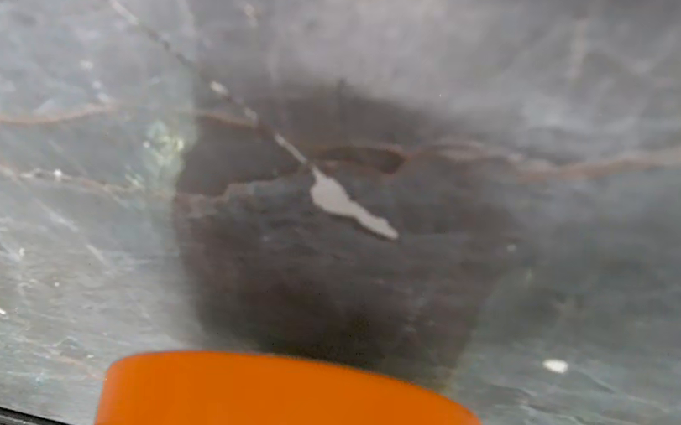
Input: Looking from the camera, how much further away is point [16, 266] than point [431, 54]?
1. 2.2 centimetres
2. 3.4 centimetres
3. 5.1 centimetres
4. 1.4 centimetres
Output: 3. 5.1 centimetres
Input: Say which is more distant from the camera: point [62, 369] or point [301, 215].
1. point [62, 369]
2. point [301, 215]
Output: 1. point [62, 369]
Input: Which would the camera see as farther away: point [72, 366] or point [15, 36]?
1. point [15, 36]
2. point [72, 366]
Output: 2. point [72, 366]
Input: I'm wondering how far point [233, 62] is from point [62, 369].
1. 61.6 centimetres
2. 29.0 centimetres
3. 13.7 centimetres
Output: 3. 13.7 centimetres
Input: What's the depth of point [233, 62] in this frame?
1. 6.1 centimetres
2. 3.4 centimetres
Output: 1. 6.1 centimetres
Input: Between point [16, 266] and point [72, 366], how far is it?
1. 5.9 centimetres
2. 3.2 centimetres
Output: 1. 5.9 centimetres
